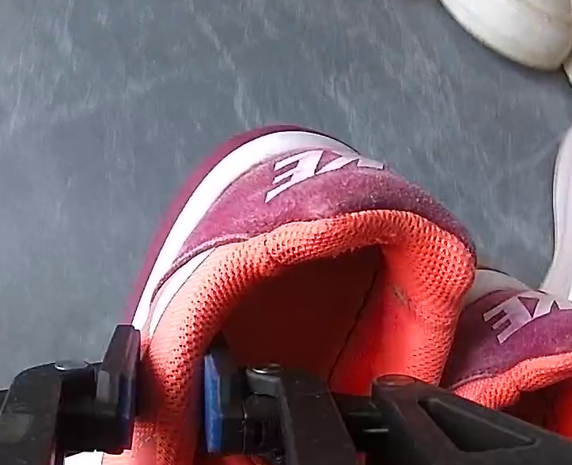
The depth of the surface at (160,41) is 0.313 metres.
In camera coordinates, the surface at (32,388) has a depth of 0.089 metres.
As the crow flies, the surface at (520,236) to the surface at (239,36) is 0.200 metres.
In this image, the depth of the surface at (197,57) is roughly 0.315 metres.
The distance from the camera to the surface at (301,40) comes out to 0.335 metres.
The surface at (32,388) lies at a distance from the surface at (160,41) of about 0.261 metres.
